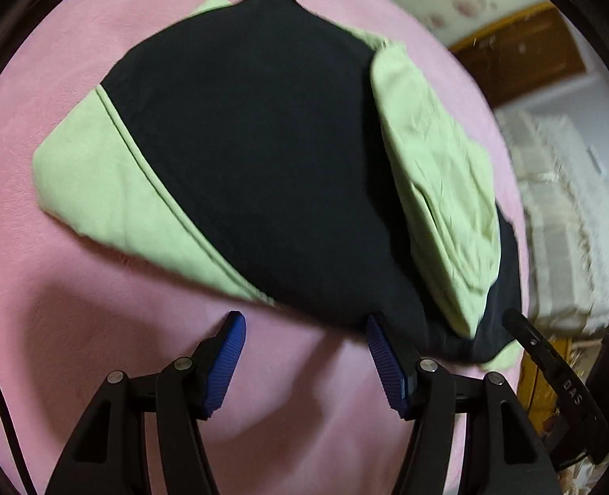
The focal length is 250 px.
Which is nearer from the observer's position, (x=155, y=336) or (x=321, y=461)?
(x=155, y=336)

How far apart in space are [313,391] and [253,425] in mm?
42

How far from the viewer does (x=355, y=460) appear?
137mm

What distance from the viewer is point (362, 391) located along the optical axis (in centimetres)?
14.8

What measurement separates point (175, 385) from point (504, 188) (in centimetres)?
81.7

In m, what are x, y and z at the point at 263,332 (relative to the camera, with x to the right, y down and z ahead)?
(-0.022, 0.045, 0.122)

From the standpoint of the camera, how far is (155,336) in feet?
0.307

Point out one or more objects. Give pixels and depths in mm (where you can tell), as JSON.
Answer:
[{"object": "pink bed", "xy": [105, 323], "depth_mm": 81}, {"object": "garment", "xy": [257, 164]}]

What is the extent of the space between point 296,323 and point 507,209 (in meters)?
0.682

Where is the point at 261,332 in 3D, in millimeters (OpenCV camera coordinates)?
(-23, 44, 122)

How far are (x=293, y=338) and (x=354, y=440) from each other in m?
0.104

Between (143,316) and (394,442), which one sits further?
(394,442)

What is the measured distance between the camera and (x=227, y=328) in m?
0.099

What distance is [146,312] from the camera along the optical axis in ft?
0.307

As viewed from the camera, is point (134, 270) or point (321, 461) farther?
point (321, 461)

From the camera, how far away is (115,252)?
9.1cm

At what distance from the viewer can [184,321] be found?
0.336ft

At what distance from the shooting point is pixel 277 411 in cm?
11.6
